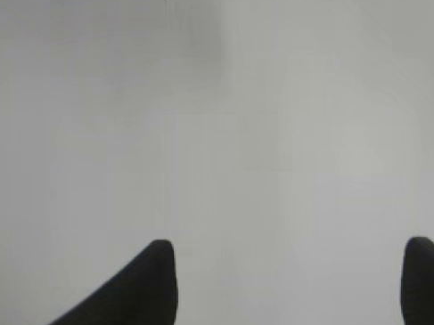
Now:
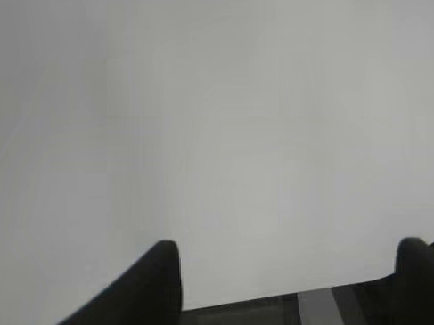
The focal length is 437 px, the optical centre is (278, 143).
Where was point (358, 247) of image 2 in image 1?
out of view
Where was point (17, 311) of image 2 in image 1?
out of view
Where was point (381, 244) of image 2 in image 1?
out of view
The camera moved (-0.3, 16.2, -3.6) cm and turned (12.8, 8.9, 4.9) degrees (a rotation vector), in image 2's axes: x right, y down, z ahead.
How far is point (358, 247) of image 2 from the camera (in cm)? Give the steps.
Match in image 1: out of view, so can't triangulate
Depth ~ 31.6 cm
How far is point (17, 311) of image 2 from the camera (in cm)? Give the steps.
Match in image 1: out of view, so can't triangulate
Depth ~ 33.0 cm
